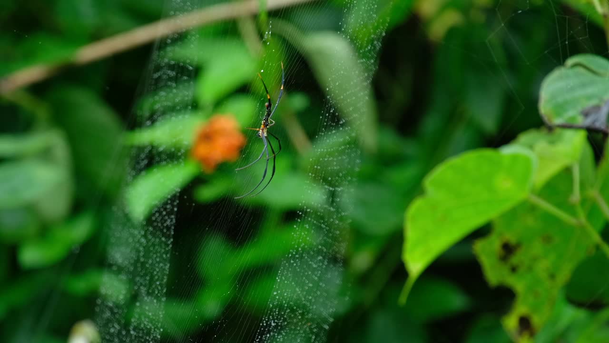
What's nearer the camera in this picture, the orange flower or the plant stem @ <553, 210>? It's the plant stem.
camera to the broad green leaf blade @ <534, 257> distance pls
[inches] About 23 inches from the camera.
Estimate how far from the lens the spider is. [inches] Its depth is about 25 inches.
how far away is point <43, 221> from the camera in this shot
[inches] Its depth is about 37 inches.
